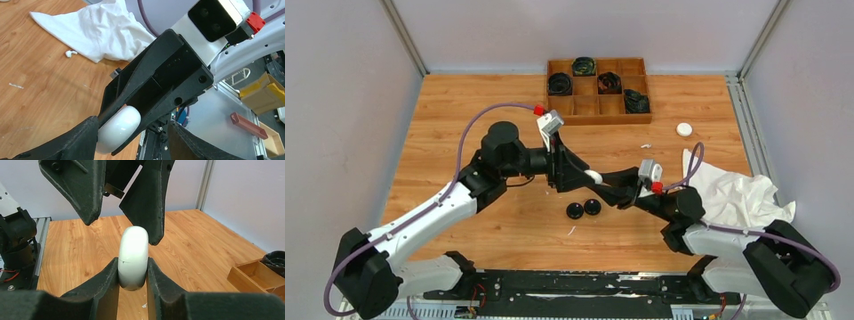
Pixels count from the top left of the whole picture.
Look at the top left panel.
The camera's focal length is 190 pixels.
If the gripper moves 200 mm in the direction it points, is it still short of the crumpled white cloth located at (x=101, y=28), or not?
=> Yep.
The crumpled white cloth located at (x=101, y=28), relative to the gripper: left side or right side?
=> Should be left.
